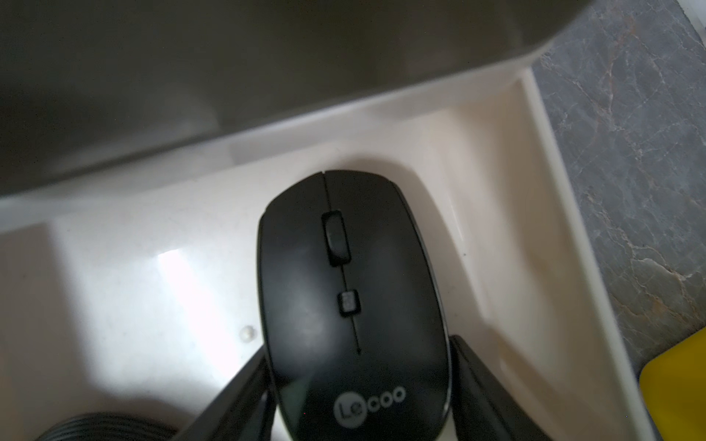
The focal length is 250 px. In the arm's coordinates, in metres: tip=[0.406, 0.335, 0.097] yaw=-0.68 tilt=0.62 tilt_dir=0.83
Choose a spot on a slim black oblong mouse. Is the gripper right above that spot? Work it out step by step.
Slim black oblong mouse: pixel (351, 305)
Where the gripper would land: (359, 355)
Gap right in the picture ~ -0.004 m
Gap up in the picture ~ 0.020 m
Picture right, in the arm's axes = (cos(yaw), sin(yaw)) = (cos(-0.68), sin(-0.68)) = (0.778, -0.629)
Picture up, in the arm's axes = (-sin(yaw), cos(yaw)) = (0.629, 0.778)
Move = gap right * picture right + gap up * picture up = -0.004 * (0.778, -0.629) + 0.020 * (0.629, 0.778) = (0.009, 0.018) m
Target = tip + move = (0.406, 0.335) + (0.009, 0.018) = (0.415, 0.353) m
Length of the move = sqrt(0.009**2 + 0.018**2) = 0.02012 m
Lined up (within 0.02 m)? 0.02012 >= 0.02, so no
